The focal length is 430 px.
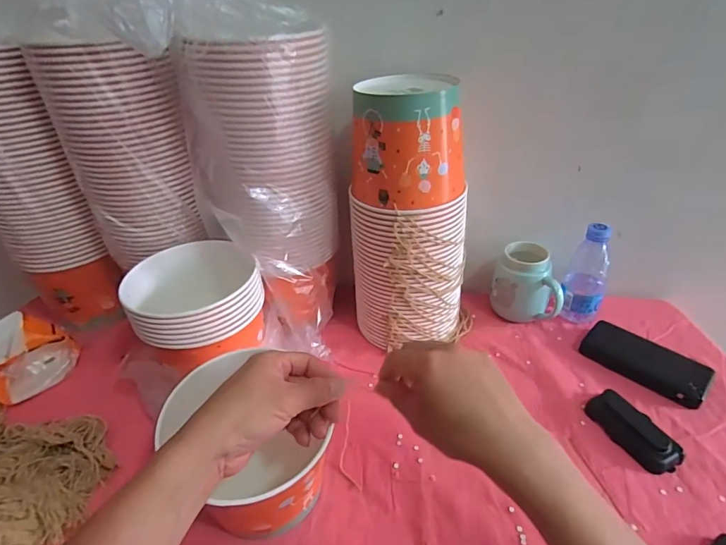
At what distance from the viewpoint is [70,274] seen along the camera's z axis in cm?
67.2

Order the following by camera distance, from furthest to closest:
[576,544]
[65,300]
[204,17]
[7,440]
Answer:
[65,300], [7,440], [204,17], [576,544]

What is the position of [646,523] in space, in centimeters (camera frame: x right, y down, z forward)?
(29.7, 26.3, 44.0)

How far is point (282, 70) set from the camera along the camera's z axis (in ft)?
1.478

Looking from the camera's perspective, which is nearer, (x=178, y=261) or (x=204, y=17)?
(x=204, y=17)

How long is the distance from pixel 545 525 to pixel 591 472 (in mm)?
239

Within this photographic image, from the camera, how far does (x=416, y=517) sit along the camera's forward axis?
1.495 ft

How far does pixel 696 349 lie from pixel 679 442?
18.0cm

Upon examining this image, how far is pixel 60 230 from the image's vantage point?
0.628 metres

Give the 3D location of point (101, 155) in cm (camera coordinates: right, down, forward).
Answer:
(-32.6, -14.6, 53.9)

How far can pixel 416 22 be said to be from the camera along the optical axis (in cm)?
100.6

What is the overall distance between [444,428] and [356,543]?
0.211 m

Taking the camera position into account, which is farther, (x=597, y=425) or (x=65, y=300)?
(x=65, y=300)

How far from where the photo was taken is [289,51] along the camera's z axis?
44.7cm

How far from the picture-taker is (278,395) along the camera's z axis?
1.177 ft

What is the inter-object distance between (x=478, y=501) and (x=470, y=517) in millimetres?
20

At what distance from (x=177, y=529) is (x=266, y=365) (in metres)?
0.134

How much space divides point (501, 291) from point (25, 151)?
2.310 ft

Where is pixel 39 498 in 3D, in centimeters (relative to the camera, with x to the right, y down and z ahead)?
(-34.8, 24.4, 46.3)

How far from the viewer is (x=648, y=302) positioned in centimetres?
75.4

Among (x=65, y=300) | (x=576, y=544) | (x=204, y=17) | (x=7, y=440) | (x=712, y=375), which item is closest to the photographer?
(x=576, y=544)

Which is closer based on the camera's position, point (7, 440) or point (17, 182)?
point (7, 440)

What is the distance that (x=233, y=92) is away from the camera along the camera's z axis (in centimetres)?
45.2
